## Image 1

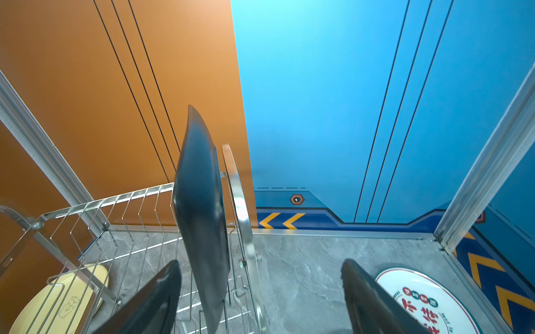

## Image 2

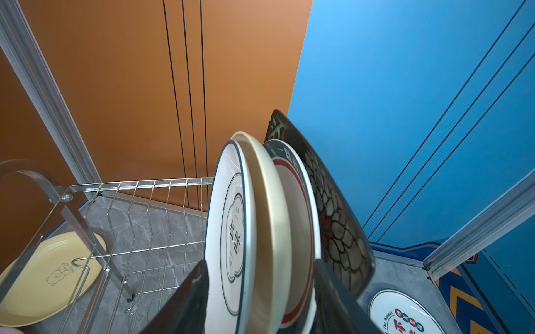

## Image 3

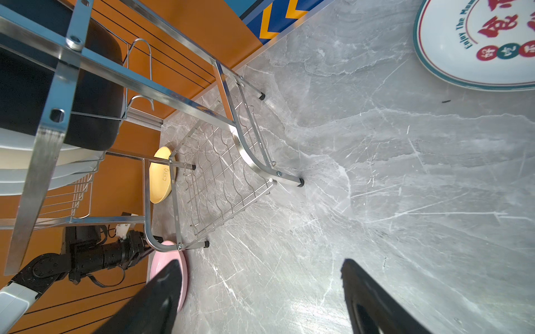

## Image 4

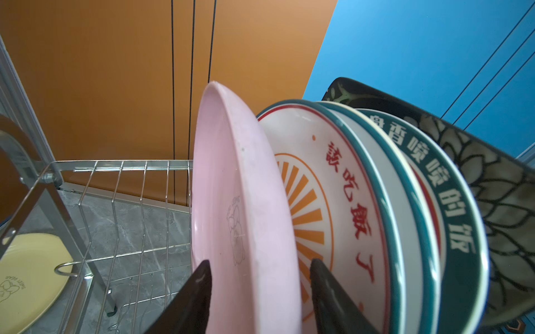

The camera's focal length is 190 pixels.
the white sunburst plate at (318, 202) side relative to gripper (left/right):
right
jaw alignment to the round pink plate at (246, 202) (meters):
left by 0.004; up by 0.047
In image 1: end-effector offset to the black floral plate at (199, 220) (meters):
left by 0.037; up by 0.004; forward by 0.029
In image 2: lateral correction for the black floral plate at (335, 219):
right
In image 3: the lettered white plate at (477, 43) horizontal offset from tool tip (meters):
right by 0.278
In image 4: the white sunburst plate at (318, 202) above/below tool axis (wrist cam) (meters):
up by 0.011
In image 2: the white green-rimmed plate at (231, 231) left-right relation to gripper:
left
